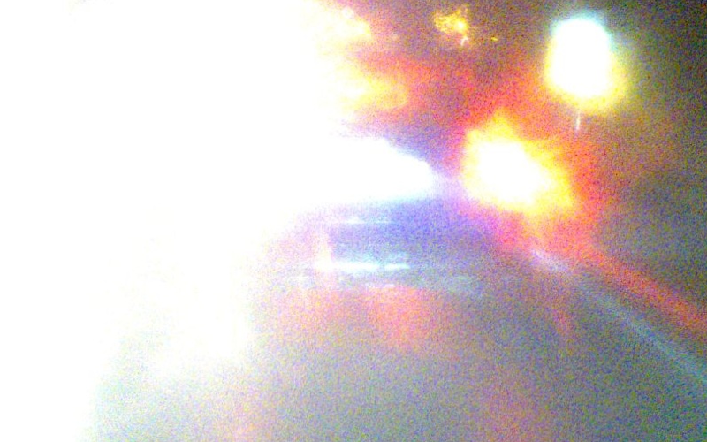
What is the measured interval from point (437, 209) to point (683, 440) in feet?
13.5

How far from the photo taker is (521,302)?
1682cm

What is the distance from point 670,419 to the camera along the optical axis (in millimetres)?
14008

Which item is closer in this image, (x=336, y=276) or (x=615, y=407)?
(x=615, y=407)

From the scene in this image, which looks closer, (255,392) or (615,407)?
(615,407)

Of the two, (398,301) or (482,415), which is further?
(398,301)

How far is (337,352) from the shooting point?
16.9 metres

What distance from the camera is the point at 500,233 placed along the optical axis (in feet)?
55.0

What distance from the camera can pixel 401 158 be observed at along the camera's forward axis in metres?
16.7

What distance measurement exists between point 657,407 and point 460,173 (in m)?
2.64

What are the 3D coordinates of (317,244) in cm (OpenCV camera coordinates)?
(-20, 13, 1675)

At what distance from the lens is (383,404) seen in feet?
46.7

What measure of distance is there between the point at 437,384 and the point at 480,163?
124 cm

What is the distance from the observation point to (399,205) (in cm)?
1672

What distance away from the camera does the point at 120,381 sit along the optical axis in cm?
1539

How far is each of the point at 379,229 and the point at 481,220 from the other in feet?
1.86

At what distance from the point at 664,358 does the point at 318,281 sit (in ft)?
6.44

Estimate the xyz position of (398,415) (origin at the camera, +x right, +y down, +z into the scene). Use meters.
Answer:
(0.21, 0.89, 14.00)

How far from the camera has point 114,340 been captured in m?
17.3

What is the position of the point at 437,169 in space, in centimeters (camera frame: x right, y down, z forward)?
(47, -28, 1677)

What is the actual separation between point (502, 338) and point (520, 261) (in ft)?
1.49
